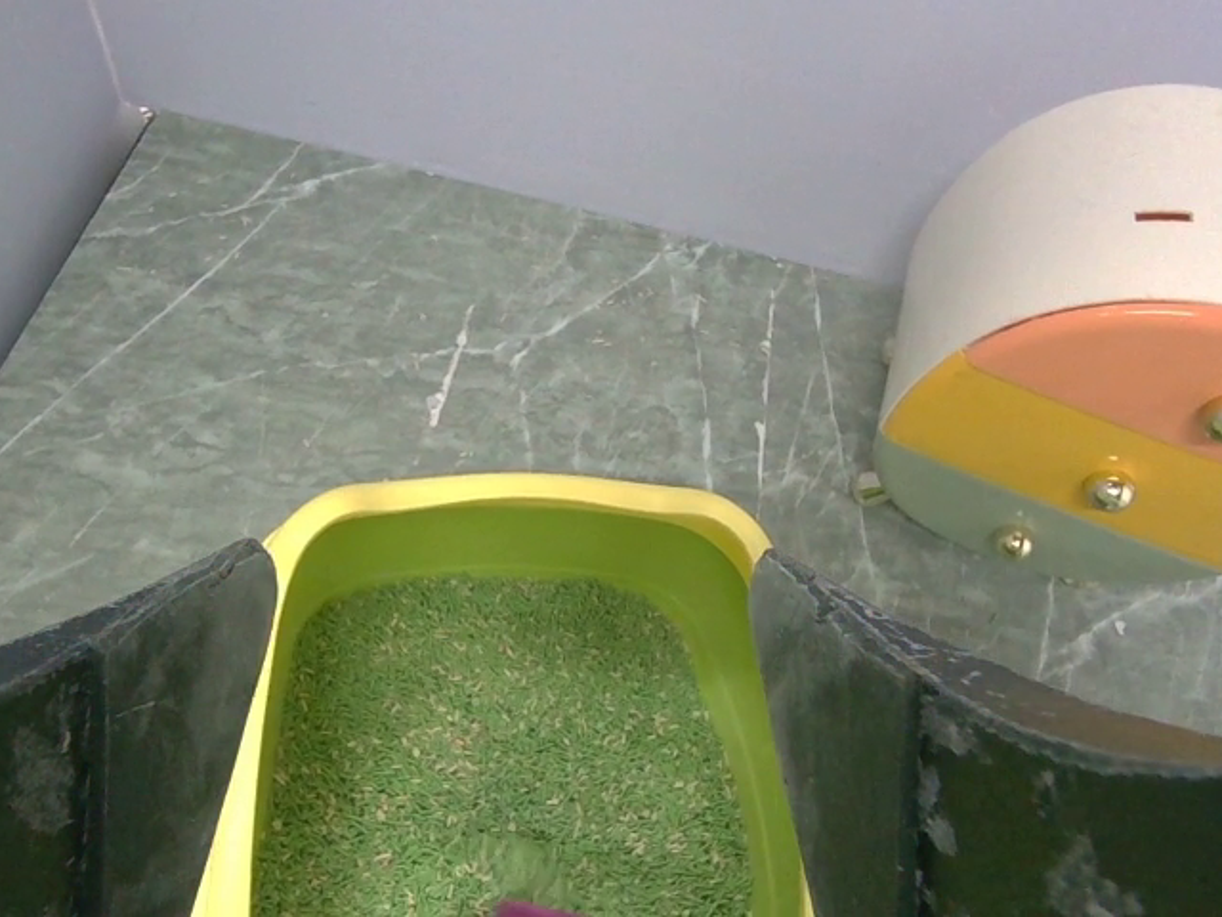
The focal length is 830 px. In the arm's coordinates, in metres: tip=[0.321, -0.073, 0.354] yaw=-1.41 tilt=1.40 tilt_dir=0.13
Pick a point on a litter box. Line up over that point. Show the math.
Litter box: at (655, 539)
Going straight down, the gripper lands at: (434, 798)
Gap right in the image ≈ 0.102 m
Gap up in the image ≈ 0.119 m
Image right, in the arm's axes = (cos(yaw), sin(yaw)) = (cos(-1.41), sin(-1.41)) = (0.160, -0.987)
Image up, in the arm's axes = (-sin(yaw), cos(yaw)) = (0.987, 0.160)
Move = gap right * image right + gap up * image up = 0.102 * (0.160, -0.987) + 0.119 * (0.987, 0.160) = (0.134, -0.082) m
New position = tip + move = (0.321, -0.073) + (0.134, -0.082) = (0.455, -0.155) m
Length of the move = sqrt(0.134^2 + (-0.082)^2) = 0.157 m
Lined up to begin with (within 0.02 m)? 0.157 >= 0.02, so no
